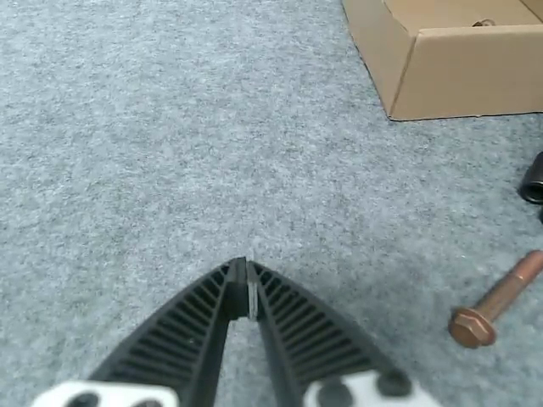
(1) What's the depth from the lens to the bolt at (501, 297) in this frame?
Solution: It's 0.192 m away.
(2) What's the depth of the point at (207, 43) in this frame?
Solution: It's 0.347 m away.
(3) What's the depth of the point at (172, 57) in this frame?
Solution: It's 0.334 m away.
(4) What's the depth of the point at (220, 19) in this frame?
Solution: It's 0.371 m away.
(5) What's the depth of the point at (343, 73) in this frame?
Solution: It's 0.320 m away.
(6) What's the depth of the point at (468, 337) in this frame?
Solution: It's 0.181 m away.
